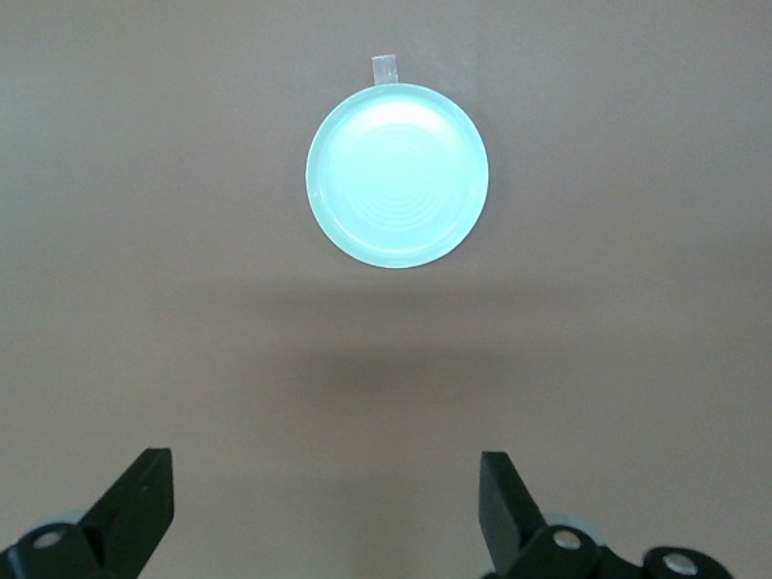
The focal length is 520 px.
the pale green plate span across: 0.186 m
